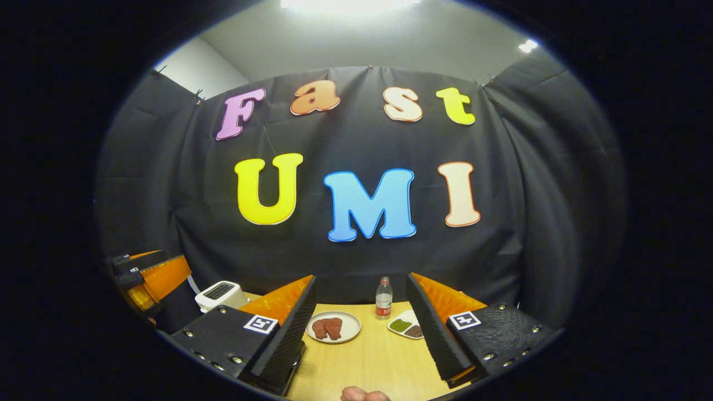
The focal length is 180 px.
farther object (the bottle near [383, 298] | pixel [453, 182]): pixel [453, 182]
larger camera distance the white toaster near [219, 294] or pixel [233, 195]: pixel [233, 195]
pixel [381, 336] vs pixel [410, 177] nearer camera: pixel [381, 336]
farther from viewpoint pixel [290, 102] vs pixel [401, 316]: pixel [290, 102]
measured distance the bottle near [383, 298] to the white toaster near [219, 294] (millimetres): 583
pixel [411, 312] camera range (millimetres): 553
